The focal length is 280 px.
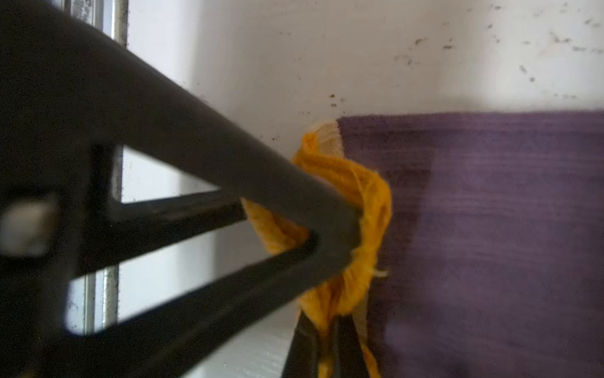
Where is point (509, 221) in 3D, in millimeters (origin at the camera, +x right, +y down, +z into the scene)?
(64, 9, 83)

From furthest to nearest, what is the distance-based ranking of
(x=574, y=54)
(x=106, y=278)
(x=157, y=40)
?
(x=106, y=278)
(x=157, y=40)
(x=574, y=54)

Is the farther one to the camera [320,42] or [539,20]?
[320,42]

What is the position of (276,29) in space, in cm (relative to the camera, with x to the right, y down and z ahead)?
(-1.0, -6.2, 11.2)

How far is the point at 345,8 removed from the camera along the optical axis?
0.325ft

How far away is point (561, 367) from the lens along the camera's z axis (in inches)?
3.19

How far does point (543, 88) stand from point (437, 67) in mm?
31

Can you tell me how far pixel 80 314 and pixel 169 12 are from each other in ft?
0.563

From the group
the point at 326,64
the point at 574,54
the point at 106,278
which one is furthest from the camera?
the point at 106,278

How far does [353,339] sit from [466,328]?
0.039 meters

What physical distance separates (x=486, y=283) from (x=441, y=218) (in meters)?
0.022

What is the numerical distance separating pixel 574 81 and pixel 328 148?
0.077m

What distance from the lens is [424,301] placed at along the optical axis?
9.5cm

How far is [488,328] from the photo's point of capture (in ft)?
0.286

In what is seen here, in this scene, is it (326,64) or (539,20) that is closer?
(539,20)

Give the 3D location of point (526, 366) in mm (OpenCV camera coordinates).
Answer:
(68, 50, 85)

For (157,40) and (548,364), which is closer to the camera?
(548,364)

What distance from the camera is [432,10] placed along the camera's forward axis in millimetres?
87

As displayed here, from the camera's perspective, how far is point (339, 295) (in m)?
0.090

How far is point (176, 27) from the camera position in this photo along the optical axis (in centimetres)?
13.7

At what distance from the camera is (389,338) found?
0.100m

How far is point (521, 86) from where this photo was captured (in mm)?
79

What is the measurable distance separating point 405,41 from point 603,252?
0.082m
